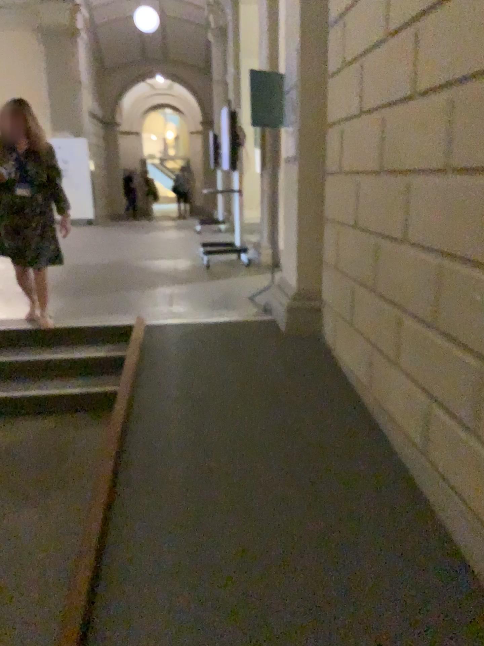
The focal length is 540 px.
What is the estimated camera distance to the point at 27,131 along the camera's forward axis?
388 centimetres

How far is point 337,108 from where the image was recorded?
3.16 m

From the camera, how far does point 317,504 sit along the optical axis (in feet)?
6.97

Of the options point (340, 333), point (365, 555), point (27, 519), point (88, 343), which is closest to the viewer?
point (365, 555)

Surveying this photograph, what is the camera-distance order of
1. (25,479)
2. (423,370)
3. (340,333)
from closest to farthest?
(423,370) → (25,479) → (340,333)

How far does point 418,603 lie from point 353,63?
249 centimetres

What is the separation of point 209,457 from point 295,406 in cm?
63

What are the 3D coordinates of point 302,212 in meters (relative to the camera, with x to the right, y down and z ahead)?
(0.42, -0.71, 3.73)

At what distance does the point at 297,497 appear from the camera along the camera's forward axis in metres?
2.17

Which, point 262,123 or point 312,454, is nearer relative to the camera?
point 312,454

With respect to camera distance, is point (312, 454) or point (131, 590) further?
point (312, 454)

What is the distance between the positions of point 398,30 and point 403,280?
1.02m

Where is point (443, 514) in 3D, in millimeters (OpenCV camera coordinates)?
(738, 723, 1981)

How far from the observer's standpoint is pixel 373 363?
8.90ft

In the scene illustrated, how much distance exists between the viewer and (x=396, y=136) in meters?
2.29

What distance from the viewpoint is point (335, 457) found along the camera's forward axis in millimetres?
2422

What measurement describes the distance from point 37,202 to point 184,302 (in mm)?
1380

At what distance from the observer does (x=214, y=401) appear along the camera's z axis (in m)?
2.92

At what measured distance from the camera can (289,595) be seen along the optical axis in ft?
5.61

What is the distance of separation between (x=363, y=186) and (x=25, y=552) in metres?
2.26

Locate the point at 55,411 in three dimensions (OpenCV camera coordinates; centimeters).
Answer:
(-121, 62, 355)

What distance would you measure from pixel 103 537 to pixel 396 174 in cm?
185

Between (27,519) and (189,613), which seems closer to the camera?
(189,613)
